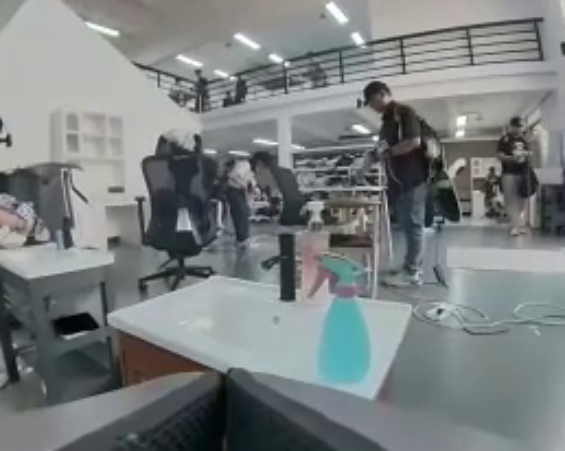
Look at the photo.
Query: the depth at the spray bottle located at <344, 333>? (Unit: meters) Answer in JSON.
Result: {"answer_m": 0.51}
Query: Pixel <517, 90> and pixel <167, 296>: which of them is farther from the lens? Answer in JSON.
Result: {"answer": "pixel <517, 90>"}
Query: Figure out whether pixel <213, 235> or pixel <134, 331> is nearer the camera. Answer in JSON.
Result: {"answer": "pixel <134, 331>"}
Query: What distance separates pixel <97, 14> from the camera? (Unit: meters) Answer in JSON.
Result: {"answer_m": 6.86}
Query: Compare the depth of pixel <336, 347> and pixel <235, 263>; which is closer to the camera? Answer in JSON.
Result: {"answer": "pixel <336, 347>"}
Query: Estimate the distance that separates the spray bottle located at <344, 333> and pixel <134, 331>. (Unit: meters) Answer in JSON.
Result: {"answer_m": 0.48}
Query: In three-dimensional space, how far apart are pixel <517, 90> and pixel <97, 14>? (Unit: meters) Answer in JSON.
Result: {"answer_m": 9.82}
